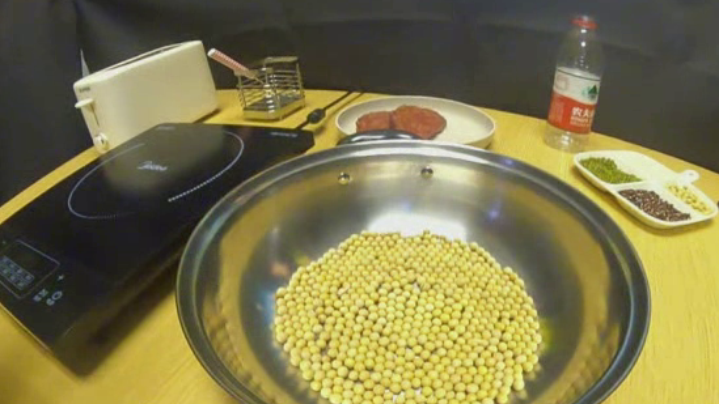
What's the distance from my viewpoint to the surface at [81, 276]?
~9.6 in

Let me know the depth of the surface at [482, 306].
~9.9 in

Please tell me the depth of the surface at [562, 49] as seen from the camera.
~18.8 in

